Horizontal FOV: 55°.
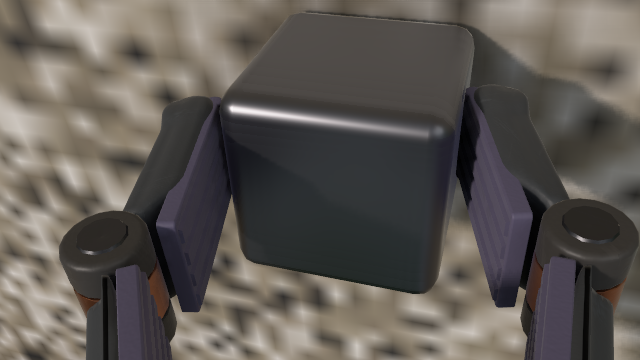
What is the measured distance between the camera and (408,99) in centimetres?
12.1

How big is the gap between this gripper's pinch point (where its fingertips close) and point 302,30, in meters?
0.04

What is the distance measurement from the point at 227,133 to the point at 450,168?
47mm

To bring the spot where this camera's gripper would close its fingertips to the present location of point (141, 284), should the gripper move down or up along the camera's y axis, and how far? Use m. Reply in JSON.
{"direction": "down", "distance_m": 0.020}

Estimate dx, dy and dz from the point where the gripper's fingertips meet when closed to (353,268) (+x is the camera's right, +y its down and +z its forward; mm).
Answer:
(3, 24, 7)

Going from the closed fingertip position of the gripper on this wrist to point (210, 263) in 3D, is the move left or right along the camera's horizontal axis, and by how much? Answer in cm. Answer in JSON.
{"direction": "left", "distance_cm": 2.8}

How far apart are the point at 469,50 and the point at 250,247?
70 mm

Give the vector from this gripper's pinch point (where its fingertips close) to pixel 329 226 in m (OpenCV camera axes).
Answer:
(-0.003, 0.014, 0.001)

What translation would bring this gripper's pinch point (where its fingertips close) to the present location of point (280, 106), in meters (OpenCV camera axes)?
(-0.013, -0.012, -0.013)

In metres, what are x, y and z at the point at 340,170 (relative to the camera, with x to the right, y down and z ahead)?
(0.004, -0.002, 0.127)

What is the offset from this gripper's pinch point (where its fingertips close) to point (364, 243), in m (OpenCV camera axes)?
(0.005, 0.017, 0.001)

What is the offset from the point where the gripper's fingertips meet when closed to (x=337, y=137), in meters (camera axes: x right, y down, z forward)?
(-0.002, -0.005, -0.014)

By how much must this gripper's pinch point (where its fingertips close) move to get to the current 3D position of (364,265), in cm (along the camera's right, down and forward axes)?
(0.5, 2.3, 0.5)

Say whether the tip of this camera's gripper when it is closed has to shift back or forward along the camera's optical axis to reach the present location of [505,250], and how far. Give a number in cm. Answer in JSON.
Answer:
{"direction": "back", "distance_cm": 2.8}

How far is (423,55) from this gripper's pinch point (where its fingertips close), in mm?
30

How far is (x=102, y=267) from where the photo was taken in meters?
0.10

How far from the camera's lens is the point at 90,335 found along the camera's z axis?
0.10m

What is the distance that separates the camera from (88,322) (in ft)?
0.33

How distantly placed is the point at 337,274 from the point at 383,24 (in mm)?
62

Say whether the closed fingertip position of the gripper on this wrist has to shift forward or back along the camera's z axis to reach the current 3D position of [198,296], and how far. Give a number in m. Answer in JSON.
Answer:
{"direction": "back", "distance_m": 0.018}
